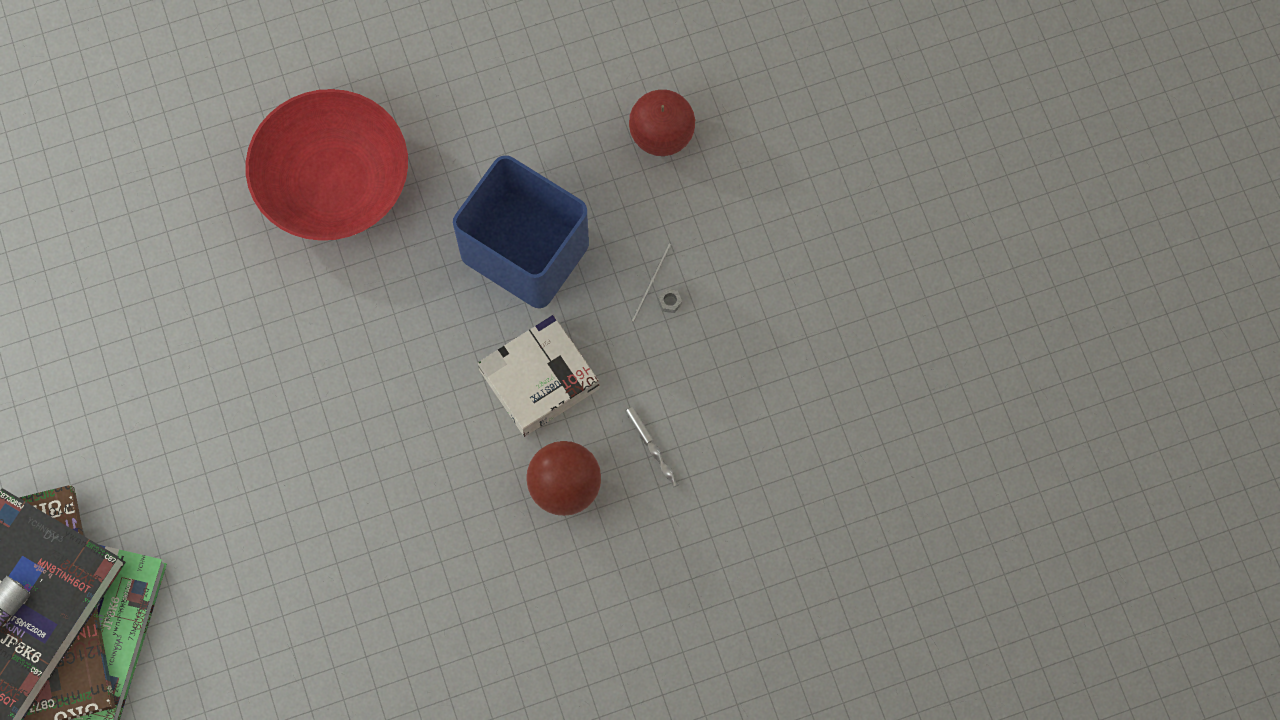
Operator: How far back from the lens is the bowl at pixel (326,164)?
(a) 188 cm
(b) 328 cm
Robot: (a) 188 cm
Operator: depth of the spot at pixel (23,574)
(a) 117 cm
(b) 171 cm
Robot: (b) 171 cm
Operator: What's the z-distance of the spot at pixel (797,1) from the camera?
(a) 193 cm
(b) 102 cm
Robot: (a) 193 cm
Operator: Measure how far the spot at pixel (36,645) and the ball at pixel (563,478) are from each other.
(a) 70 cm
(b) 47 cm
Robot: (b) 47 cm
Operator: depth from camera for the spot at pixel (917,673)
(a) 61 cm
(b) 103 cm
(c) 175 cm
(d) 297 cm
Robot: (c) 175 cm
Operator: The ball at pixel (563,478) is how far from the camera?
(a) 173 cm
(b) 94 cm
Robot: (a) 173 cm
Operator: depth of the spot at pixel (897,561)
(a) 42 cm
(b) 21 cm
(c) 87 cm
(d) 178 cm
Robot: (d) 178 cm
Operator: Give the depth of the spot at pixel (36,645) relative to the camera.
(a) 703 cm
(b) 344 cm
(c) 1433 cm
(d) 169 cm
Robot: (d) 169 cm
